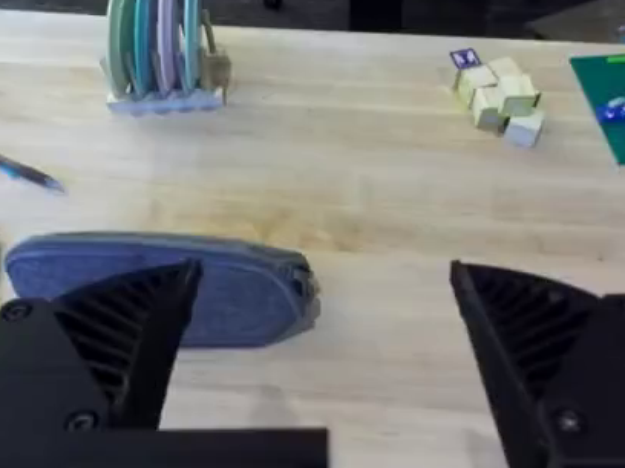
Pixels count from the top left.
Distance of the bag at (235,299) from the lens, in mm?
That's 434 mm.
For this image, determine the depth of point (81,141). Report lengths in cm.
Looks like 59.9 cm.
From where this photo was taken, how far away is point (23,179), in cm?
The camera is 57.2 cm from point (23,179).
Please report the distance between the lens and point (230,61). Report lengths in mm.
Around 660 mm.
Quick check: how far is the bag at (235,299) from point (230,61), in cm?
About 34.3 cm, straight-line.
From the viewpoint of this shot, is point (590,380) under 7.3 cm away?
nope
